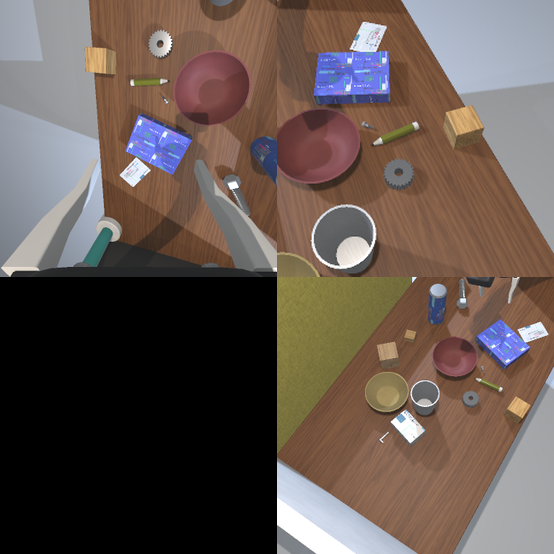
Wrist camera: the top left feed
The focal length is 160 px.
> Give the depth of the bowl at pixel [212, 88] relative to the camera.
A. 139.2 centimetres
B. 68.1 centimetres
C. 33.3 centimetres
C.
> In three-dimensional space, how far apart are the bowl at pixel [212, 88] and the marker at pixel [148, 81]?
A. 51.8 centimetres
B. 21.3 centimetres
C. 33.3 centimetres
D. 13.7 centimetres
D.
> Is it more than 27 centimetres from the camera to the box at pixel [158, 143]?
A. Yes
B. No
A.
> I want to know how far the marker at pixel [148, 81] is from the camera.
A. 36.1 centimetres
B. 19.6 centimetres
A.
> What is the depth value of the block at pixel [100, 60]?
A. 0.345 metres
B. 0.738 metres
A.
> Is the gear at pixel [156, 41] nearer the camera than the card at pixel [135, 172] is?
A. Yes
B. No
A.
